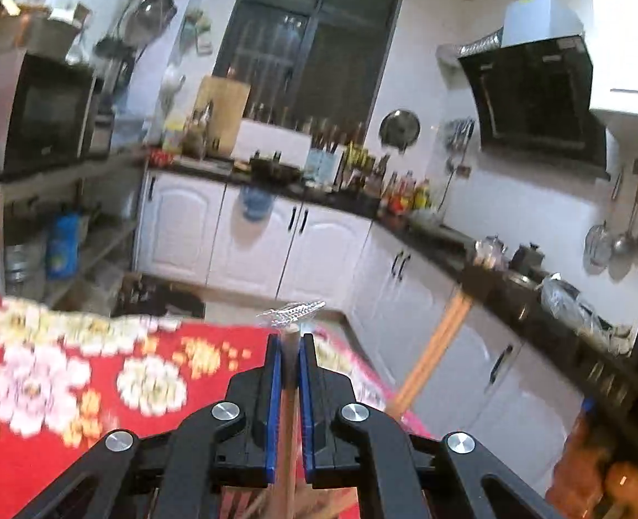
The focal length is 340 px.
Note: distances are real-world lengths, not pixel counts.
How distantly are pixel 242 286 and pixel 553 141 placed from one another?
5.882 ft

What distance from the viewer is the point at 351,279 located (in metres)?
2.010

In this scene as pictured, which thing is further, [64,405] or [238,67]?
[238,67]

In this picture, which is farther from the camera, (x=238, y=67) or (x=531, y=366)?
(x=238, y=67)

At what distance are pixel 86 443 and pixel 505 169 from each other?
204.0 centimetres

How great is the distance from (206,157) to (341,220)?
93.3cm

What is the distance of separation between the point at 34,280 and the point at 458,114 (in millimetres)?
2515

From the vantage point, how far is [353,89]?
223.8 cm

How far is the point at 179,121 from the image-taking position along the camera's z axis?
6.355 feet

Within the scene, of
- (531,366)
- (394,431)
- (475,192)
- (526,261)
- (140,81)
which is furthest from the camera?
(475,192)

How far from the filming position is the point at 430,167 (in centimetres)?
235.6

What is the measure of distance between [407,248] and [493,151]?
908 mm

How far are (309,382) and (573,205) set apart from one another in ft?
5.316

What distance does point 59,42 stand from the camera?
487 mm

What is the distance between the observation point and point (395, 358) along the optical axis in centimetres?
143.3

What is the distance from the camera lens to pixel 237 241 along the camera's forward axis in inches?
70.04

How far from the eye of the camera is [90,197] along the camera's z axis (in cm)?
149.7

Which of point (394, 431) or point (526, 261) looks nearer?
point (394, 431)

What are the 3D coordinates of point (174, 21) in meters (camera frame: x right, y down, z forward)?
(-0.794, -1.386, 1.480)

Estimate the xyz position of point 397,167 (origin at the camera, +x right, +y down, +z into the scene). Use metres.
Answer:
(0.577, -0.659, 2.362)

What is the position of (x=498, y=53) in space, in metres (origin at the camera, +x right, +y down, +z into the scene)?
(0.886, -0.980, 1.250)

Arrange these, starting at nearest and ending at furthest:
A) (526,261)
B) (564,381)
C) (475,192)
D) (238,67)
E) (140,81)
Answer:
(564,381) → (526,261) → (140,81) → (475,192) → (238,67)

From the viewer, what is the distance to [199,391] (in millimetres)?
462
